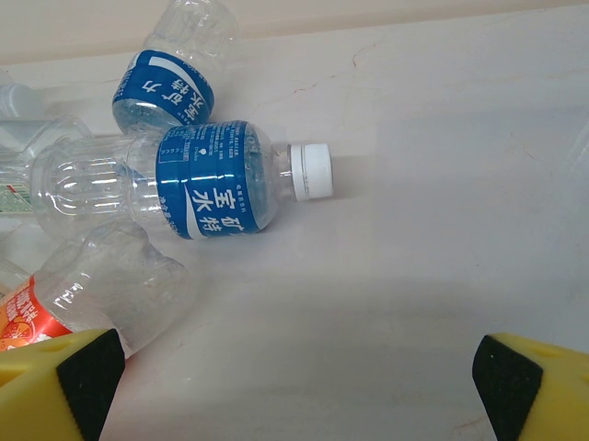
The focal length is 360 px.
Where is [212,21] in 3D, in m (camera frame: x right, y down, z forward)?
(-0.065, -0.160, 0.289)

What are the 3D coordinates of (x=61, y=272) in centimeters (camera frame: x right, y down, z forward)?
(-9.7, 2.2, 15.0)

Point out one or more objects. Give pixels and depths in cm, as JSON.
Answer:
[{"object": "blue-label bottle", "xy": [212, 179], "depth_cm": 17.7}]

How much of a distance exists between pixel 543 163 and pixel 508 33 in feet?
0.59

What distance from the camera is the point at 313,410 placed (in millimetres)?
153

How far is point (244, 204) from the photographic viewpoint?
0.597 feet

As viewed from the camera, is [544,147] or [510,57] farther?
[510,57]

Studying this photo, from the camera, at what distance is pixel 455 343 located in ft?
0.53

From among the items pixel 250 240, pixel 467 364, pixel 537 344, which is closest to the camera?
pixel 537 344

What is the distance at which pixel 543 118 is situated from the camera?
251 mm

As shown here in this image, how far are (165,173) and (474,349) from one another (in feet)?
0.55

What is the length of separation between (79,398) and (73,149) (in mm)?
207

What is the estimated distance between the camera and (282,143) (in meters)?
0.27

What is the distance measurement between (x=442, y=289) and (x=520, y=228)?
0.200 ft

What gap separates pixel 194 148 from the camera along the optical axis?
181 millimetres

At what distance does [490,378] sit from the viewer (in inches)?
3.47

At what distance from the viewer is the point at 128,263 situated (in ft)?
0.53

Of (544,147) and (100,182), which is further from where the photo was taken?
(544,147)
